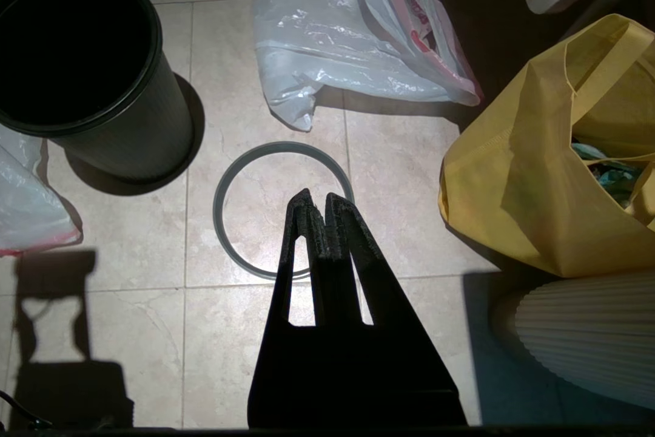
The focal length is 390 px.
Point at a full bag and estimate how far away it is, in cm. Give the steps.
Pixel: (340, 54)
Edge pixels: (258, 69), (458, 38)
Apparent span = sqrt((458 - 258)**2 + (69 - 38)**2) = 202 px
Actual span ~ 36.4 cm
Distance from the camera = focal length * actual span / apparent span = 390 * 36.4 / 202 = 70.3 cm
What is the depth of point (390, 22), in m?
0.658
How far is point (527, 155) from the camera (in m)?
0.511
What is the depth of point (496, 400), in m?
0.631
